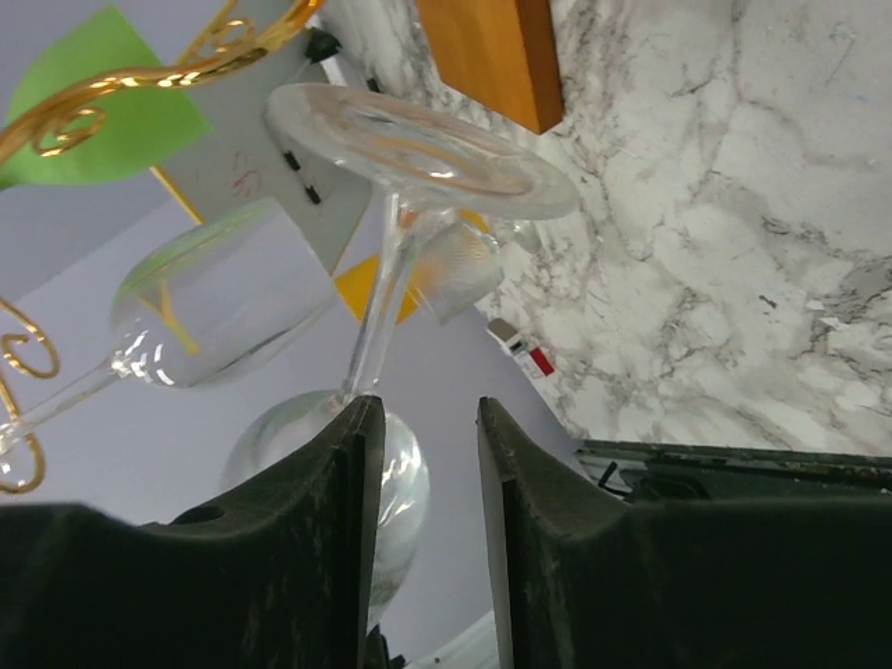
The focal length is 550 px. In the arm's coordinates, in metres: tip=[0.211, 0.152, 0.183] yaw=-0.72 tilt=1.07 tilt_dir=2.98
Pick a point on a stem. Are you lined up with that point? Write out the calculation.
Stem: at (103, 375)
Where the gripper would land if it went straight down: (884, 103)
Offset right in the picture: about -0.103 m
Offset up in the picture: about -0.088 m
Picture right, in the arm's axes = (cos(yaw), sin(yaw)) = (cos(-0.72), sin(-0.72)) = (0.752, -0.659)
Picture up, in the arm's axes = (-sin(yaw), cos(yaw)) = (0.659, 0.752)
Move = offset right * picture right + offset up * picture up = -0.103 * (0.752, -0.659) + (-0.088) * (0.659, 0.752) = (-0.135, 0.002) m
Target = tip + move = (0.211, 0.152) + (-0.135, 0.002) = (0.076, 0.154) m
Distance to move = sqrt((-0.135)^2 + 0.002^2) = 0.135 m
Lined up (within 0.02 m)? 0.135 >= 0.02, so no
